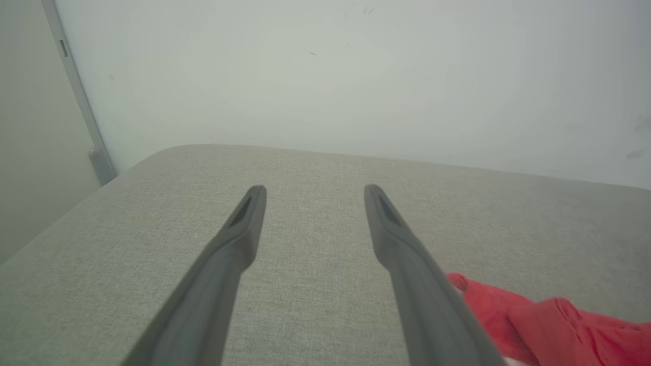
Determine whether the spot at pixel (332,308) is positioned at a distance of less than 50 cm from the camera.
Yes
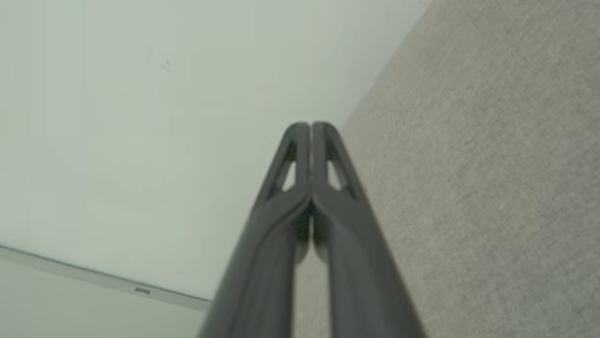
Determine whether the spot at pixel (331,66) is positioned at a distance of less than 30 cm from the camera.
No
